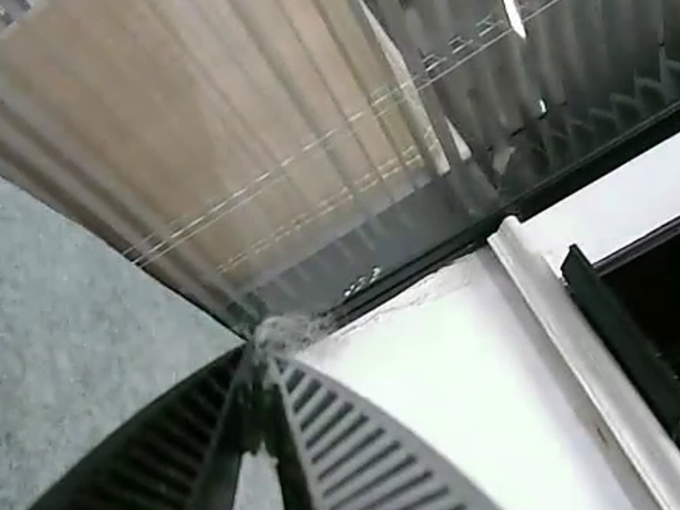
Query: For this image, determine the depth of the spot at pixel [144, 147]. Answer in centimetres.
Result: 51.0 cm
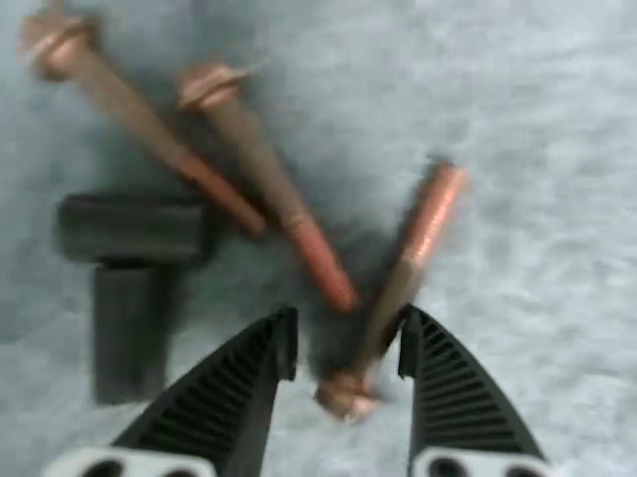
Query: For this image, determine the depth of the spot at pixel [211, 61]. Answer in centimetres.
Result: 12.2 cm
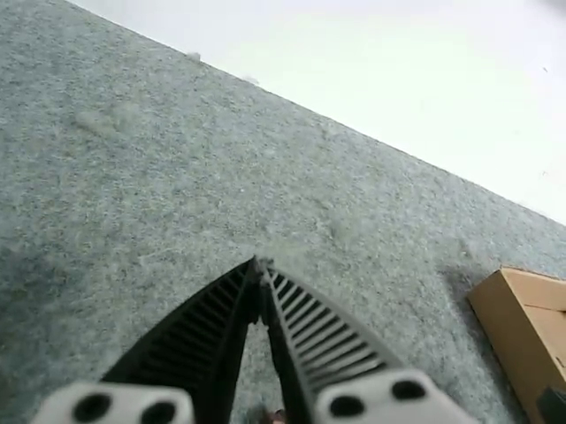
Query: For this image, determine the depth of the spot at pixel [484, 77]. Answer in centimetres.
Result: 43.3 cm
